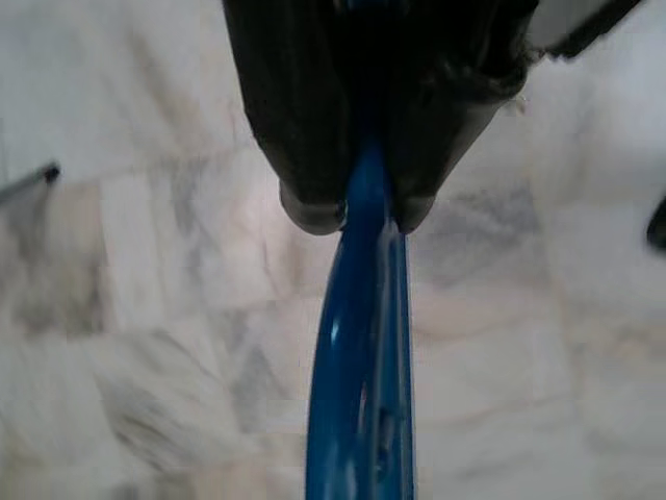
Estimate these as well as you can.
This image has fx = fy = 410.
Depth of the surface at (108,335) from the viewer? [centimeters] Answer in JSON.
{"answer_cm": 82.3}
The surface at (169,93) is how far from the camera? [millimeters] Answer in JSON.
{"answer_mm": 693}
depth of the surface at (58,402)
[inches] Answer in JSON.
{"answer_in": 35.0}
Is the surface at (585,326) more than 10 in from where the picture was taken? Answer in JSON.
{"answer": true}
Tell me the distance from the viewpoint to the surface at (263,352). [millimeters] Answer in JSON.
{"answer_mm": 750}
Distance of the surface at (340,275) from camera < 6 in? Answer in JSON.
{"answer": true}
